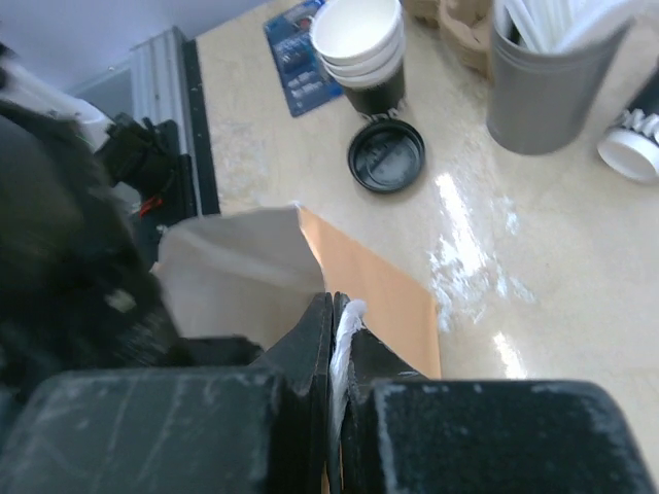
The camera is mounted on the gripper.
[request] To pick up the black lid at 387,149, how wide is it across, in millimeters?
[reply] 90 mm
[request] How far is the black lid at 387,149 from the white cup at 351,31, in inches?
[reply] 5.6 in
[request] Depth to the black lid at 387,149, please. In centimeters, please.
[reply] 49.5 cm
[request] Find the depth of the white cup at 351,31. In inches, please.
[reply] 15.8 in
